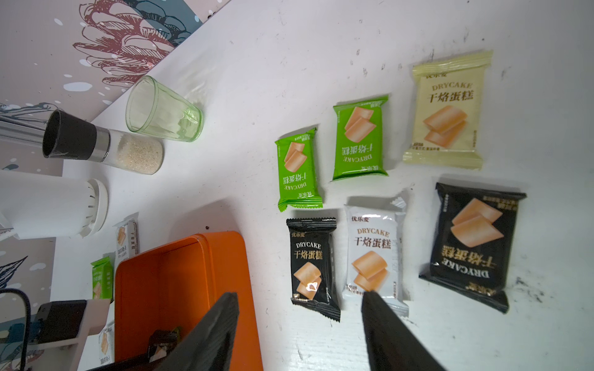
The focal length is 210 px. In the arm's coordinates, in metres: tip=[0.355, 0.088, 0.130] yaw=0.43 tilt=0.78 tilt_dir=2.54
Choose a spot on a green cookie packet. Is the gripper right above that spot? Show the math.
Green cookie packet: at (298, 184)
Where the gripper would land: (351, 265)
Error right in the picture ≈ -0.053 m
Error up in the picture ≈ 0.073 m
Picture right, in the arm's axes = (cos(yaw), sin(yaw)) = (cos(0.43), sin(0.43)) = (0.909, 0.417)
Picture up, in the arm's axes = (-sin(yaw), cos(yaw)) = (-0.417, 0.909)
Move = error right × picture right + error up × picture up = -0.053 × (0.909, 0.417) + 0.073 × (-0.417, 0.909) = (-0.079, 0.044) m
New position = tip + move = (0.355, 0.088) + (-0.079, 0.044) = (0.276, 0.132) m
Length of the move = √((-0.079)² + 0.044²) = 0.090 m
Lined up (within 0.02 m)? 0.090 ≥ 0.02, so no
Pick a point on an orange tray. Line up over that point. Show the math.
Orange tray: at (174, 280)
Where the gripper would land: (351, 265)
Error right in the picture ≈ -0.271 m
Error up in the picture ≈ -0.043 m
Picture right, in the arm's axes = (cos(yaw), sin(yaw)) = (cos(0.43), sin(0.43)) = (0.909, 0.417)
Picture up, in the arm's axes = (-sin(yaw), cos(yaw)) = (-0.417, 0.909)
Move = error right × picture right + error up × picture up = -0.271 × (0.909, 0.417) + (-0.043) × (-0.417, 0.909) = (-0.228, -0.152) m
New position = tip + move = (0.355, 0.088) + (-0.228, -0.152) = (0.127, -0.064) m
Length of the move = √((-0.228)² + (-0.152)²) = 0.274 m
Lined up before the move (within 0.02 m)? 0.274 ≥ 0.02, so no
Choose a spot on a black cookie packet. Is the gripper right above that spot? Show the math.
Black cookie packet: at (477, 215)
Where the gripper would land: (351, 265)
Error right in the picture ≈ 0.094 m
Error up in the picture ≈ 0.039 m
Picture right, in the arm's axes = (cos(yaw), sin(yaw)) = (cos(0.43), sin(0.43)) = (0.909, 0.417)
Picture up, in the arm's axes = (-sin(yaw), cos(yaw)) = (-0.417, 0.909)
Move = error right × picture right + error up × picture up = 0.094 × (0.909, 0.417) + 0.039 × (-0.417, 0.909) = (0.069, 0.075) m
New position = tip + move = (0.355, 0.088) + (0.069, 0.075) = (0.424, 0.163) m
Length of the move = √(0.069² + 0.075²) = 0.102 m
Lined up (within 0.02 m)? 0.102 ≥ 0.02, so no
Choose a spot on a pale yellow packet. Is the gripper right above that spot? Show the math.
Pale yellow packet: at (448, 80)
Where the gripper would land: (351, 265)
Error right in the picture ≈ 0.088 m
Error up in the picture ≈ 0.143 m
Picture right, in the arm's axes = (cos(yaw), sin(yaw)) = (cos(0.43), sin(0.43)) = (0.909, 0.417)
Picture up, in the arm's axes = (-sin(yaw), cos(yaw)) = (-0.417, 0.909)
Move = error right × picture right + error up × picture up = 0.088 × (0.909, 0.417) + 0.143 × (-0.417, 0.909) = (0.020, 0.167) m
New position = tip + move = (0.355, 0.088) + (0.020, 0.167) = (0.375, 0.255) m
Length of the move = √(0.020² + 0.167²) = 0.168 m
Lined up (within 0.02 m)? 0.168 ≥ 0.02, so no
